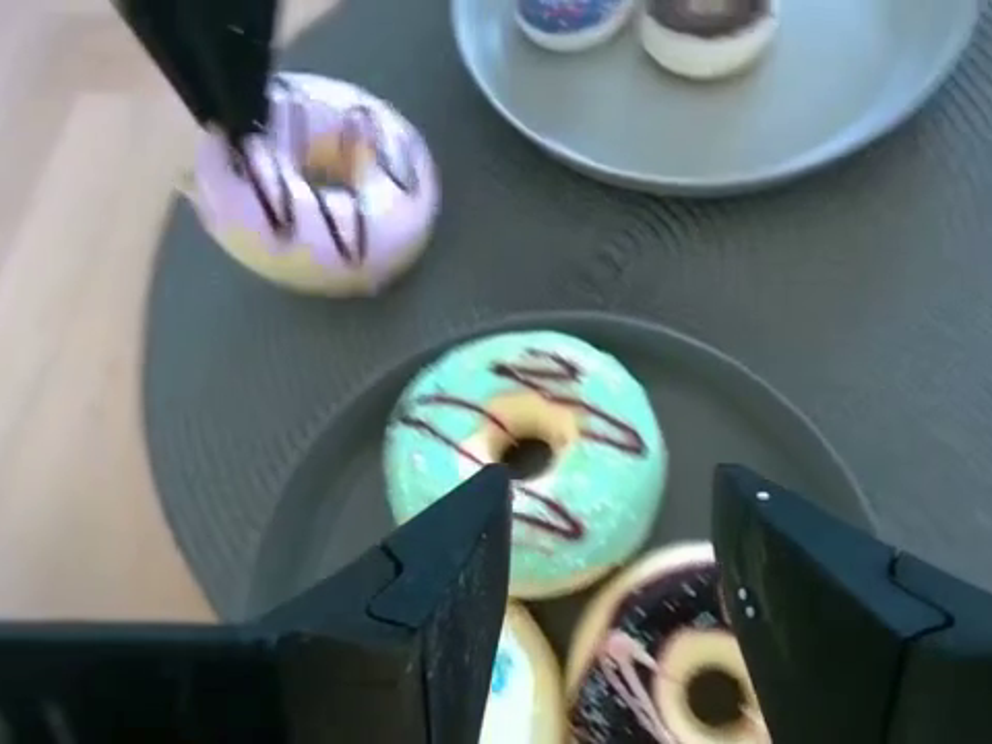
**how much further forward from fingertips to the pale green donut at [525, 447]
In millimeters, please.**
91 mm

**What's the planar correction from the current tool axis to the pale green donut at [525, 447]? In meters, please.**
Left 0.012 m, down 0.035 m

